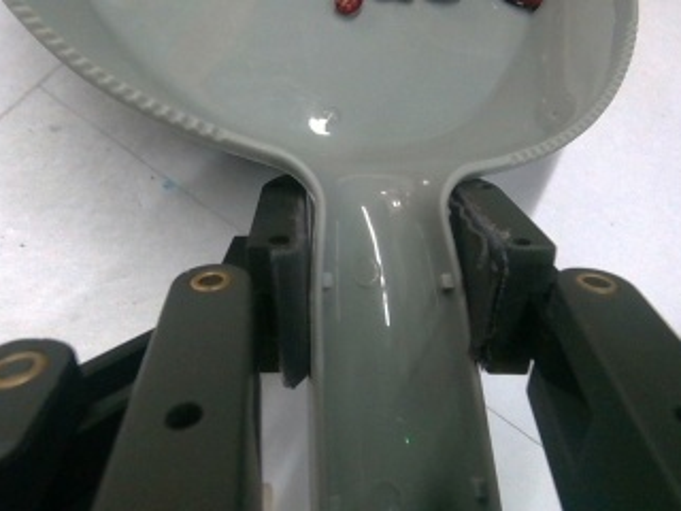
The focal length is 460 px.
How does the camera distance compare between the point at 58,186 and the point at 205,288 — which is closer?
the point at 205,288

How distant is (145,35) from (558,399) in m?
0.12

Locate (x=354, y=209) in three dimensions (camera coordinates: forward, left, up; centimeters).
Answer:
(9.9, -0.3, 1.0)

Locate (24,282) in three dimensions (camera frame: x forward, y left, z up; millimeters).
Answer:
(110, 75, -6)

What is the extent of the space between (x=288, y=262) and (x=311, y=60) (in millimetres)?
76

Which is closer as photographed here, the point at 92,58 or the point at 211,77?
the point at 92,58

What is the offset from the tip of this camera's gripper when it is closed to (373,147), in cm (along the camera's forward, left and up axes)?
(2.0, -0.3, 2.5)

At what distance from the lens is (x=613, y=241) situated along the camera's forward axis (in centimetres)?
15.1

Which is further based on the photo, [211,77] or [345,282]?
[211,77]

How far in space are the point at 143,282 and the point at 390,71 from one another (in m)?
0.09

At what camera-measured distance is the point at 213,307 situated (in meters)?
0.07

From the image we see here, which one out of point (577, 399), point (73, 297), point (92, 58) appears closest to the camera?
point (577, 399)

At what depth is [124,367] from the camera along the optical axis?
72mm

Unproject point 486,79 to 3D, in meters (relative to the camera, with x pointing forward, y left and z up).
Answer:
(0.143, -0.045, 0.055)

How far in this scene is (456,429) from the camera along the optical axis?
7.8cm

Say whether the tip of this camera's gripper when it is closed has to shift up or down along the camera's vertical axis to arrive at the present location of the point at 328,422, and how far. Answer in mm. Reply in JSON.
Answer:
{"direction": "down", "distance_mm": 33}

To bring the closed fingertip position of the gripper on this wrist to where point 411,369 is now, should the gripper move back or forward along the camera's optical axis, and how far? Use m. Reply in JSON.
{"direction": "back", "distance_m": 0.024}

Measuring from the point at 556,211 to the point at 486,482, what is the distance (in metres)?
0.10

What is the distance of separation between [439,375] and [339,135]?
73mm

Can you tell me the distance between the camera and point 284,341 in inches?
3.29

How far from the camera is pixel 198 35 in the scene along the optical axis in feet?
0.41

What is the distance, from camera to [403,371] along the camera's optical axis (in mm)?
84

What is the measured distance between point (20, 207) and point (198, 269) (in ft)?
0.21

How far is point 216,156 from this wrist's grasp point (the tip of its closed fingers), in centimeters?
4.9

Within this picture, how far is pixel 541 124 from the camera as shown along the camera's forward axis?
0.12 metres

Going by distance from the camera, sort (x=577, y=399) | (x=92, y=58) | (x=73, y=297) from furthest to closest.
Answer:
(x=73, y=297) > (x=92, y=58) > (x=577, y=399)

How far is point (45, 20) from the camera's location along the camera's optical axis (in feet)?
0.30
